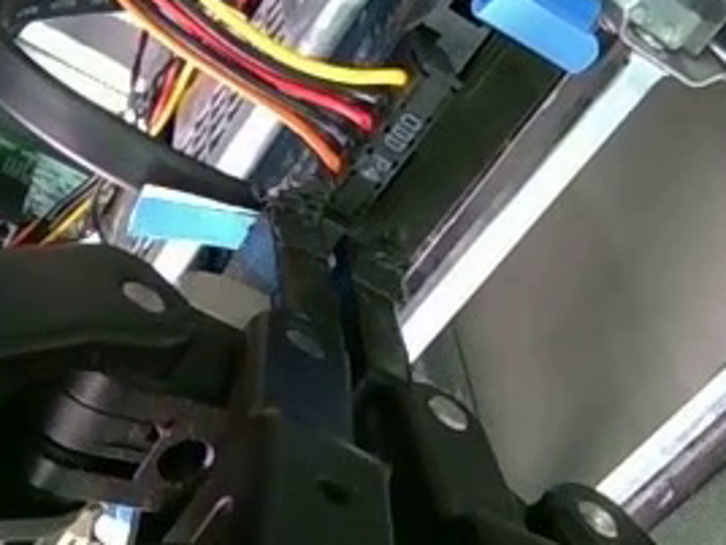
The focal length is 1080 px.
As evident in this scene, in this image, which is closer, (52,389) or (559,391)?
(52,389)

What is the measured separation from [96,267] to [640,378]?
14.1 centimetres

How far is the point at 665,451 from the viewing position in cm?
17.7

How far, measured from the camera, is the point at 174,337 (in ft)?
0.354

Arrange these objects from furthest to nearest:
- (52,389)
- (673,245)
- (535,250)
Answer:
(535,250)
(673,245)
(52,389)

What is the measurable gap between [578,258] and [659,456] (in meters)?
0.091

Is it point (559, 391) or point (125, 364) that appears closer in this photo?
point (125, 364)

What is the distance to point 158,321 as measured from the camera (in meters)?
0.109

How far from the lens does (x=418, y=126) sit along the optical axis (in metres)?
0.147

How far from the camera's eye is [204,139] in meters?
0.196

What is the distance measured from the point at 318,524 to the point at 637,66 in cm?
9.4

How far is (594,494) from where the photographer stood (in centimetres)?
12.7

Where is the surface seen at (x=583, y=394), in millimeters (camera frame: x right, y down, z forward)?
(47, 26, 236)

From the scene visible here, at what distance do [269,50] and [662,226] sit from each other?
11.8 cm

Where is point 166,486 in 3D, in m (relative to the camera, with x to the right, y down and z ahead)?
(-0.021, 0.022, 0.110)

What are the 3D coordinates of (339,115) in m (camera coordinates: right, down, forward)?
(-0.003, -0.022, 0.151)

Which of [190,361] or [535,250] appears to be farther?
[535,250]

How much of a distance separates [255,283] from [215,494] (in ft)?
0.147

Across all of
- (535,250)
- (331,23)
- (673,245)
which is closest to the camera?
(331,23)

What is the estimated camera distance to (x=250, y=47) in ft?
0.483

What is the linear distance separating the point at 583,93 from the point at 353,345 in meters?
0.052

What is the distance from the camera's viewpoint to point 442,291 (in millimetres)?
172

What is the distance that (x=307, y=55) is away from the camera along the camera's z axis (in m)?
0.149
